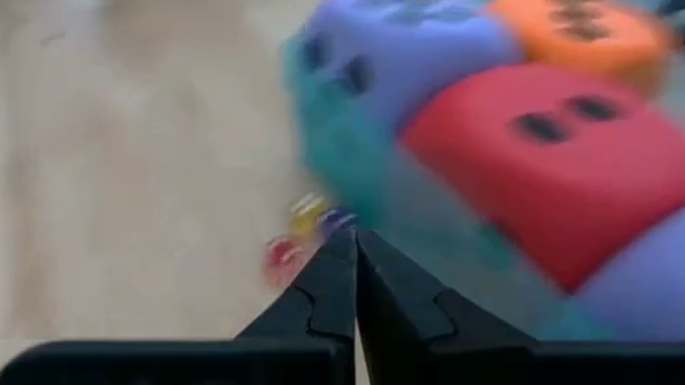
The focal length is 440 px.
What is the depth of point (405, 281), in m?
0.075
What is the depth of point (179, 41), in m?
0.376
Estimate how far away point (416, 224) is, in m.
0.169
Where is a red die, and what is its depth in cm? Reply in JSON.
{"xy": [553, 157], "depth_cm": 13.2}
